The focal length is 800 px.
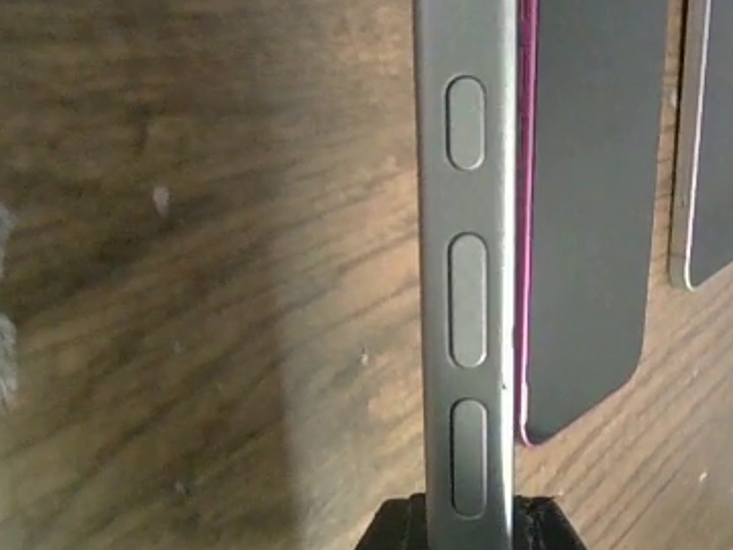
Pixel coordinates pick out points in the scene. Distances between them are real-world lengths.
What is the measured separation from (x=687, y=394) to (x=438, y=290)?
27.8 centimetres

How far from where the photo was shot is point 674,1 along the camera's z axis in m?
0.247

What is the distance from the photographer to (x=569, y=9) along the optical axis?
0.605ft

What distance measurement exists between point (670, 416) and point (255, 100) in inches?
9.38

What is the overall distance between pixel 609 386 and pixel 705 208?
0.290 ft

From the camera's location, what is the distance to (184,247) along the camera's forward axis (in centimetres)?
12.8

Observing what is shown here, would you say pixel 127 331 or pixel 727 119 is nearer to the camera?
pixel 127 331

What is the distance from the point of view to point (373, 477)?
172 mm

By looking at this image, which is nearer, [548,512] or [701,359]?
[548,512]

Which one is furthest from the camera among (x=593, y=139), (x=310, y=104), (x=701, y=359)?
(x=701, y=359)

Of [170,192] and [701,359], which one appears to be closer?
[170,192]

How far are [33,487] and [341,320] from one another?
6.1 cm

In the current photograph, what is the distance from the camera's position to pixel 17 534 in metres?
0.116

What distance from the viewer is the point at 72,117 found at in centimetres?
11.1

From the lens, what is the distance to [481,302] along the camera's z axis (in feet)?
0.243

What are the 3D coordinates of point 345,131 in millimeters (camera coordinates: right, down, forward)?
(-4, -27, 149)

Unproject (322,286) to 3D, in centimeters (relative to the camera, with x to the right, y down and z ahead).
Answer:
(-0.8, 0.2, 15.1)

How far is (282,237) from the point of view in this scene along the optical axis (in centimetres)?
14.2

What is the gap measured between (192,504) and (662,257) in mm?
197

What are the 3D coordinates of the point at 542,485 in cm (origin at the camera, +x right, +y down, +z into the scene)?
(5.2, 6.2, 23.2)

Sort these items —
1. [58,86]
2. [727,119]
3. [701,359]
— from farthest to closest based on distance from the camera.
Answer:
[701,359] > [727,119] > [58,86]

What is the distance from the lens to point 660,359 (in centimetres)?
28.9

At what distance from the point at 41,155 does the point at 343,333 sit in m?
0.067
